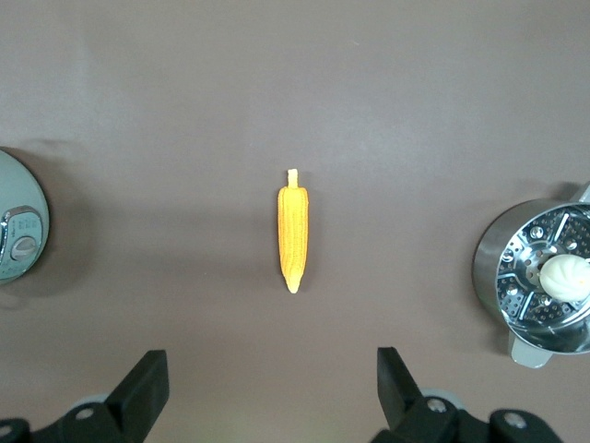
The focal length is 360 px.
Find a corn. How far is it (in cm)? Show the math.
Position in the image: (292, 230)
Edges: (293, 169), (293, 293)
Apparent size = 293 − 169 = 124 px
Physical size ≈ 20.9 cm
Depth = focal length × physical size ÷ apparent size = 360 × 20.9 ÷ 124 = 60.7 cm
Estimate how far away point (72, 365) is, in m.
0.682
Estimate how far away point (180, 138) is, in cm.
61.2
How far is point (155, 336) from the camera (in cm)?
66.4
